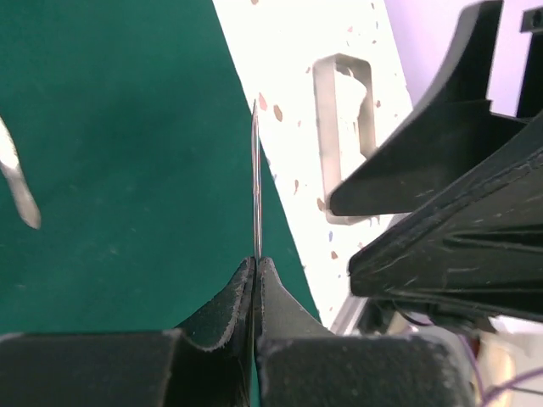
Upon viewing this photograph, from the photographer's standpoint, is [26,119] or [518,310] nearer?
[518,310]

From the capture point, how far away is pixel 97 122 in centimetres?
21.8

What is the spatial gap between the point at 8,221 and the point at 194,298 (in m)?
0.14

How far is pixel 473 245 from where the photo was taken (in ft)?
0.34

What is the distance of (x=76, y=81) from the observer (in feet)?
0.68

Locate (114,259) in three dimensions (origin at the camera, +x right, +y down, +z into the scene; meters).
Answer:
(-0.112, 0.037, 0.227)

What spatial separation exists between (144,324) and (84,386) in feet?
0.78

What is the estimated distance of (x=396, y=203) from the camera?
18.0cm

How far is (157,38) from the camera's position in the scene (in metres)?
0.25

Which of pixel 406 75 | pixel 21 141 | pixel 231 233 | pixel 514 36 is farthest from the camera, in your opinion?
pixel 406 75

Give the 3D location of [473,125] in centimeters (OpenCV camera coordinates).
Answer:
(9.8, -4.1, 16.4)

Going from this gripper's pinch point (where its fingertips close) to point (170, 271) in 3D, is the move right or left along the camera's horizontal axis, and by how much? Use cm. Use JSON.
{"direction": "left", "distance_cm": 7.4}

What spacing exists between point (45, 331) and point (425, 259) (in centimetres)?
21.8

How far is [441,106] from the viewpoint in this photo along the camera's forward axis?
16.1cm

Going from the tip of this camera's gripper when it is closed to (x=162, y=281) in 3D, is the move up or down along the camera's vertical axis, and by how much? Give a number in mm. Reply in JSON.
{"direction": "down", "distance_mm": 33}

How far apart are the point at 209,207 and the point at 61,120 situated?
0.12 metres

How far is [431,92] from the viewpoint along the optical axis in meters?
0.17

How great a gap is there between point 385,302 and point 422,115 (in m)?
0.39

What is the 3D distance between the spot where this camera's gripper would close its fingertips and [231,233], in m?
0.15

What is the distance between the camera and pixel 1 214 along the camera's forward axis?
0.18m

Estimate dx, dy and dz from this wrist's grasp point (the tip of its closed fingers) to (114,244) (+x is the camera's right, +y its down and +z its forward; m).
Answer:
(-0.104, 0.002, 0.078)

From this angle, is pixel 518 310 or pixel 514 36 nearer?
pixel 518 310

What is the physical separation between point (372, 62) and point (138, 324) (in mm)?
453

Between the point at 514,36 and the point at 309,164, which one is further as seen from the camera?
the point at 514,36

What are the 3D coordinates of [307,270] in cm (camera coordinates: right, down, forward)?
(3.5, 7.3, 38.1)

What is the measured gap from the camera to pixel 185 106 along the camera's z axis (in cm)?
26.4

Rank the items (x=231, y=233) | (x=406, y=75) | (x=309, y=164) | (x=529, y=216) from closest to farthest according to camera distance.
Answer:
1. (x=529, y=216)
2. (x=231, y=233)
3. (x=309, y=164)
4. (x=406, y=75)
